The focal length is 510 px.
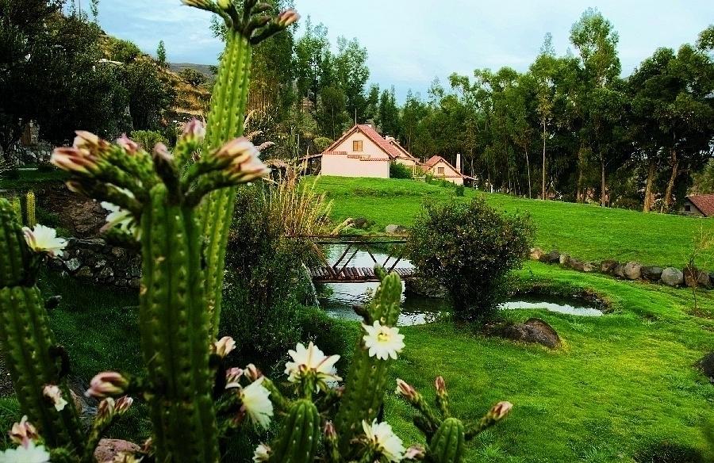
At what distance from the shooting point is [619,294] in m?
11.2

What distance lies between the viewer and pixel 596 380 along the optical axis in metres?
6.41

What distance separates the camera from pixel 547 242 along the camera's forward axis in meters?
17.5

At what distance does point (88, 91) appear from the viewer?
14242 mm

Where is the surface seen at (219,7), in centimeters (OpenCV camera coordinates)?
(-35, -57, 130)

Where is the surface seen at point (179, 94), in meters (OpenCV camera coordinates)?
(-13.71, -10.59, 39.66)

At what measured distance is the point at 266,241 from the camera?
6613 millimetres

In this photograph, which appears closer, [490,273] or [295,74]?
[490,273]

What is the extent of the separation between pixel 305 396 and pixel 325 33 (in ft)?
185

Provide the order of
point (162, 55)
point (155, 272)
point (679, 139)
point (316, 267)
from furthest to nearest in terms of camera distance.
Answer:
point (162, 55), point (679, 139), point (316, 267), point (155, 272)

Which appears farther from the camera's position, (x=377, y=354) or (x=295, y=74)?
(x=295, y=74)

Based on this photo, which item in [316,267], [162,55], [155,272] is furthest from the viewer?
[162,55]

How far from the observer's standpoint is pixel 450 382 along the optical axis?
6051 mm

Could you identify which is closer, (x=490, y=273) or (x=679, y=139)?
(x=490, y=273)

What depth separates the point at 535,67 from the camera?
39125 mm

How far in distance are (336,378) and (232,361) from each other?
5.17 meters

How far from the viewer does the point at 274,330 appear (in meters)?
6.27

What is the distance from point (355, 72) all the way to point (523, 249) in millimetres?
51094

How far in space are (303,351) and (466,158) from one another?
176 ft

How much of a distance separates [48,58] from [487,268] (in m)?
12.5

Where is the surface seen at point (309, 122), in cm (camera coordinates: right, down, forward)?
(-484, -1100, 5169)

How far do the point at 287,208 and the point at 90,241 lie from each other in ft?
12.5

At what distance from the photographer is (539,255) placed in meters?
16.0
